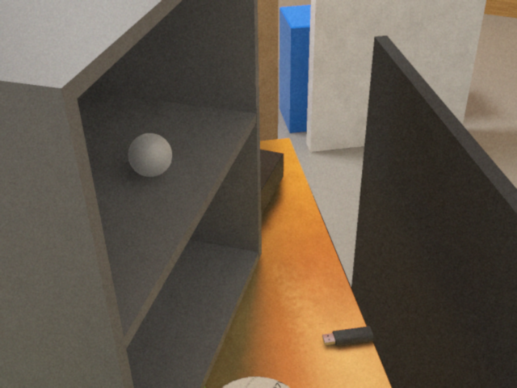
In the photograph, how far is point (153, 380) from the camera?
0.669 m

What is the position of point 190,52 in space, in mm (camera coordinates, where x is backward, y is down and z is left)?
(-690, -147, 71)

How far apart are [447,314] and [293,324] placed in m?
0.227

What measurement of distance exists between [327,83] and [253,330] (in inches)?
54.48

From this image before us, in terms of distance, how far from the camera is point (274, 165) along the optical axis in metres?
0.930

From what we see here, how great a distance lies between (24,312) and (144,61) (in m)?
0.345

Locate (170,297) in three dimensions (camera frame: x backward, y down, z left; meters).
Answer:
(-0.764, 0.119, 0.101)

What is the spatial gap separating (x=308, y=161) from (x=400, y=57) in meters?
1.176

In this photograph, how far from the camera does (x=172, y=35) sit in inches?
26.96

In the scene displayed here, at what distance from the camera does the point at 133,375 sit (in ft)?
2.212

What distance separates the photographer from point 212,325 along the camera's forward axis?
2.388ft

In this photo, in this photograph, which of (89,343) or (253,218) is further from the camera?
(253,218)

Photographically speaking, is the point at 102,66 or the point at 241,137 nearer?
the point at 102,66

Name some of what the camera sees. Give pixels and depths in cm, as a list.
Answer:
- ball (149,154): 58.9 cm

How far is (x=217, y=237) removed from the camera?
0.830 meters

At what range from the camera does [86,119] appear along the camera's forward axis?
706 millimetres

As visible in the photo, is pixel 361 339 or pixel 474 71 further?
pixel 474 71

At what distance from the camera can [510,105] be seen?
2.388 metres
